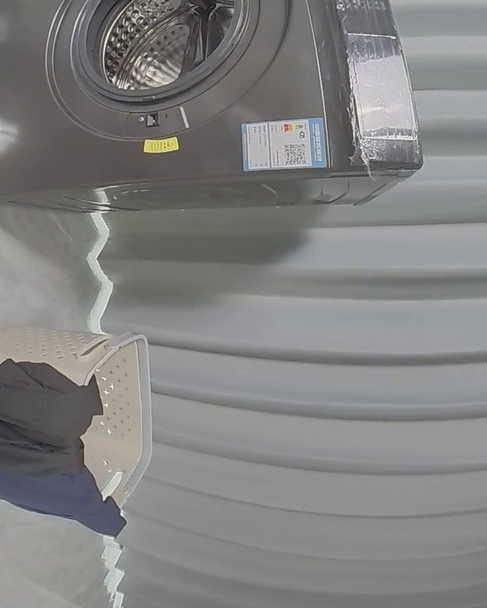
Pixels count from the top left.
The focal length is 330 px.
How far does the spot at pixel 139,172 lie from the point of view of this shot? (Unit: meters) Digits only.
0.451

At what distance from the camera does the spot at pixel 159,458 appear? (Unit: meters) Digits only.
1.235

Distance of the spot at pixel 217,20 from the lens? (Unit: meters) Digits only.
0.644

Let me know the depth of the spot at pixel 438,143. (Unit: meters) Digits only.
0.863

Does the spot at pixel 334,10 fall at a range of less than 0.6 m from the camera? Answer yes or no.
yes

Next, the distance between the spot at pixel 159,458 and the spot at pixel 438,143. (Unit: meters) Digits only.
1.415

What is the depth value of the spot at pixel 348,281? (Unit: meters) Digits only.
0.983

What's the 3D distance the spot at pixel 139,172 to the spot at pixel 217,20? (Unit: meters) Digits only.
0.559

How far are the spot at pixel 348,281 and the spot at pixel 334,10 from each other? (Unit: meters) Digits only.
0.725

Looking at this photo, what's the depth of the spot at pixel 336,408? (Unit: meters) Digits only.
1.035

